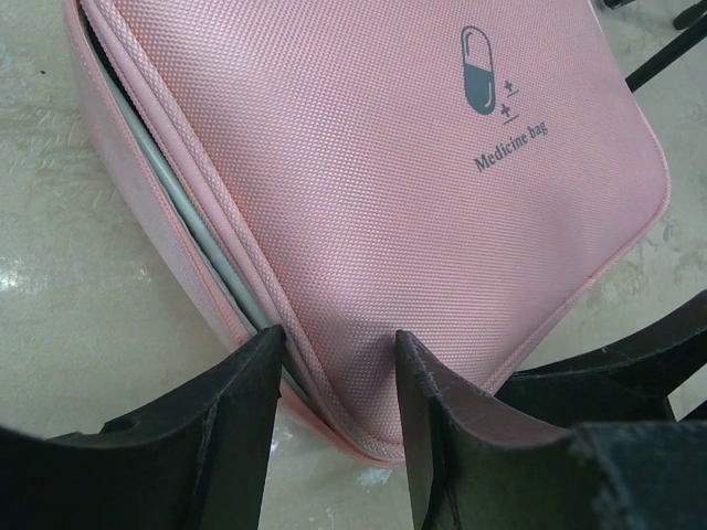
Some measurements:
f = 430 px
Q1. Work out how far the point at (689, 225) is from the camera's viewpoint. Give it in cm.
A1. 44.5

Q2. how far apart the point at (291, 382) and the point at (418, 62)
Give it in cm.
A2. 13.0

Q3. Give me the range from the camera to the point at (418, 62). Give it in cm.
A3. 16.8

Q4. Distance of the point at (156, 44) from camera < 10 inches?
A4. Yes

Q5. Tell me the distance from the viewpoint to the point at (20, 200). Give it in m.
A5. 0.186

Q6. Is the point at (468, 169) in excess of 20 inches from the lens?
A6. No

